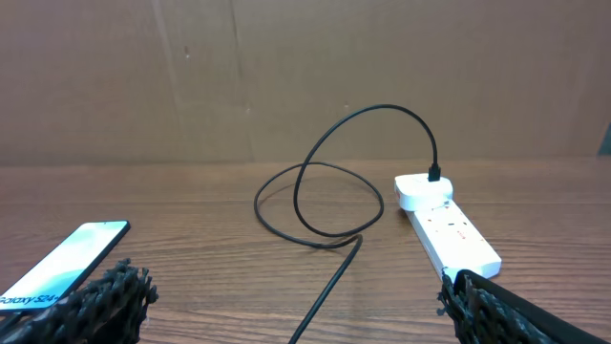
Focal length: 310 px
What's the distance to the surface at (x=293, y=281) from the camera position?
Around 34.1 centimetres.
i need the depth for the surface at (x=260, y=123)
Around 62.1 centimetres.
depth of the surface at (x=400, y=246)
Around 38.2 centimetres.
